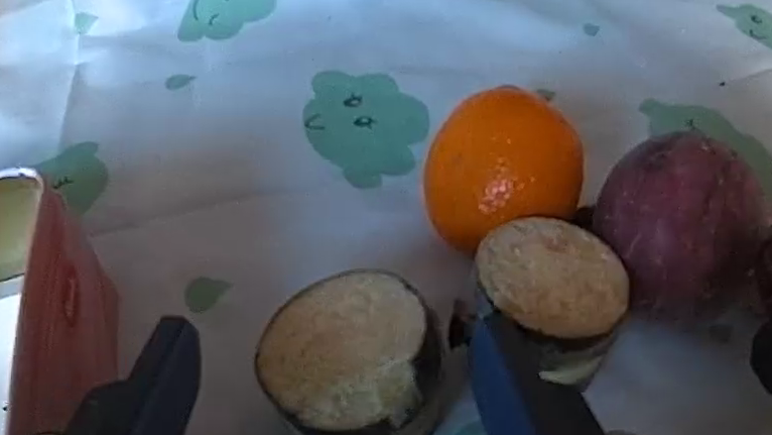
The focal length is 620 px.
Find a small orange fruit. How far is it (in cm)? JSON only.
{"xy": [504, 159], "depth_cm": 15.0}
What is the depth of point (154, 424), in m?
0.086
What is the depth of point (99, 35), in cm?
29.3
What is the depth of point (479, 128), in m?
0.156
